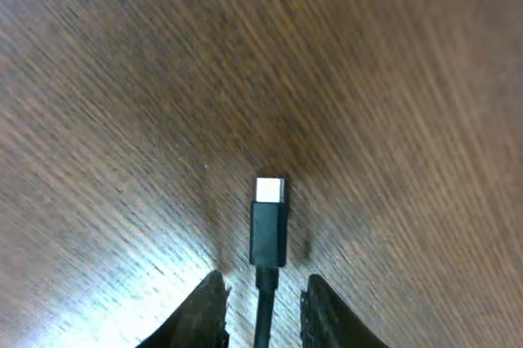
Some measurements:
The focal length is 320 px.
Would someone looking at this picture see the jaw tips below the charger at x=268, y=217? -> yes
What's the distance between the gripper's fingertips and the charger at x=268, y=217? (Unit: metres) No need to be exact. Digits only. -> 0.02
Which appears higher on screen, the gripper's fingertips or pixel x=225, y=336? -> the gripper's fingertips
